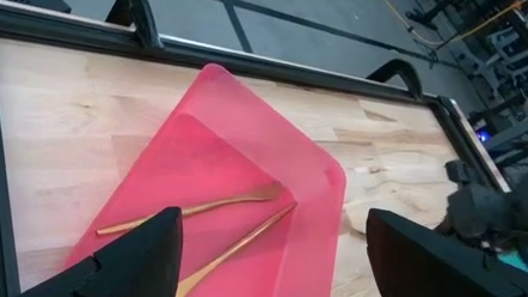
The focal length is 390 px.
Depth estimate for the gold utensil near (x=189, y=283), please. Answer: 311 mm
Up or down, in the image from the gripper's camera, to point the fingers at the gold utensil near (x=189, y=283)? Answer: down
Is the gold utensil near (x=189, y=283) right of the gripper or left of it? Answer: left
